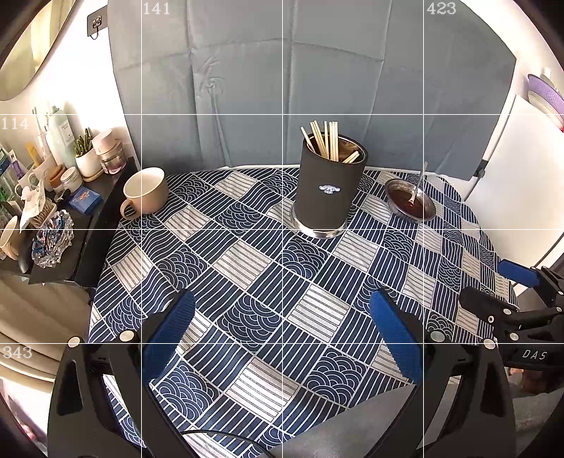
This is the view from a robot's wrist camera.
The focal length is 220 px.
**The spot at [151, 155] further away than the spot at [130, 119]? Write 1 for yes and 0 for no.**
1

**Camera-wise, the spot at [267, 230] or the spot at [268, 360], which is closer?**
The spot at [268, 360]

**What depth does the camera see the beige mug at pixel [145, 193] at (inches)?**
14.1 in

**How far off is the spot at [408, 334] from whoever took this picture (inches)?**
2.7 in

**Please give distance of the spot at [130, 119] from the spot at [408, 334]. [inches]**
22.9 in

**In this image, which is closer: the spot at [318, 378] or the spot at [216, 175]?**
The spot at [318, 378]

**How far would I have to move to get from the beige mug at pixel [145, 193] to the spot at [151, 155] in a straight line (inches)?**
6.5 in

